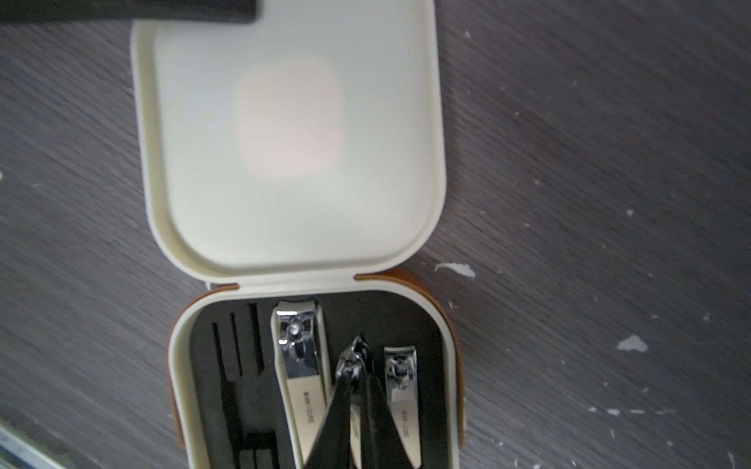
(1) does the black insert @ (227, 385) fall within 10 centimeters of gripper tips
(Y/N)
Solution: Y
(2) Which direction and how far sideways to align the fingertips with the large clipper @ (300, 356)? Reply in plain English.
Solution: 2.4 centimeters to the left.
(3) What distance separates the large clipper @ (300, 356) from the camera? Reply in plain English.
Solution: Approximately 9.2 centimeters.
